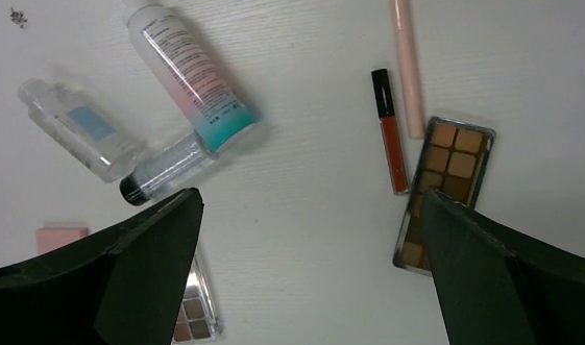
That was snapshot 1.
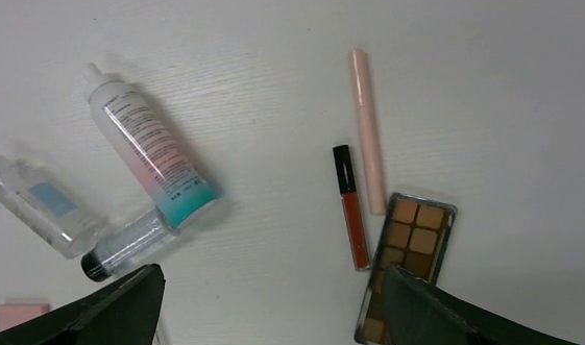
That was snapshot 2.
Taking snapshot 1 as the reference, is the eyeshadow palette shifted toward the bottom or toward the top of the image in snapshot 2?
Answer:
Toward the bottom
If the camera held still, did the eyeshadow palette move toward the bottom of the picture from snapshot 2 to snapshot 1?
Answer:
No
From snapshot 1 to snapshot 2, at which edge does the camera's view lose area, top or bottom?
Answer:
Bottom
